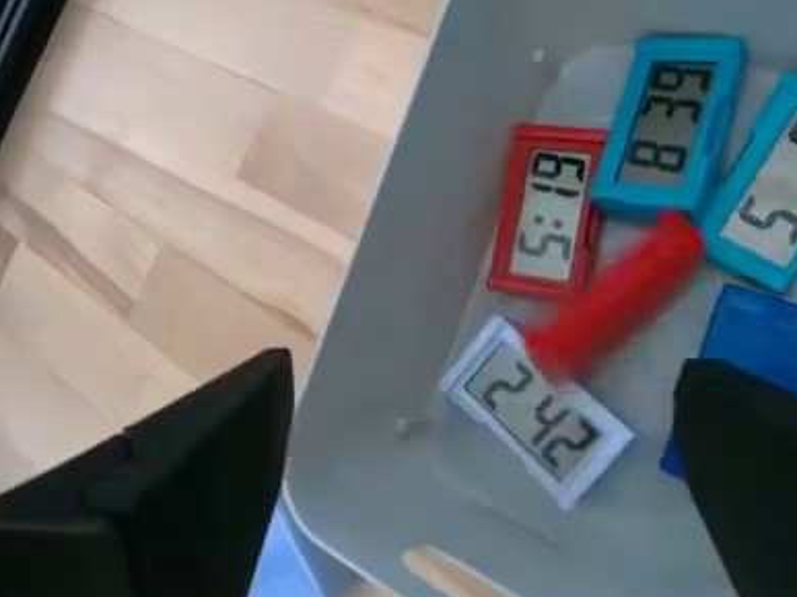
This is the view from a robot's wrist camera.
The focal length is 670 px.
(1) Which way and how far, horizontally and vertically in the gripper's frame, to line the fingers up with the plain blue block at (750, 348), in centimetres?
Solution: 9 to the right, then 4 down
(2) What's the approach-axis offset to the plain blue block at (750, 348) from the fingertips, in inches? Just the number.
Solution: 3
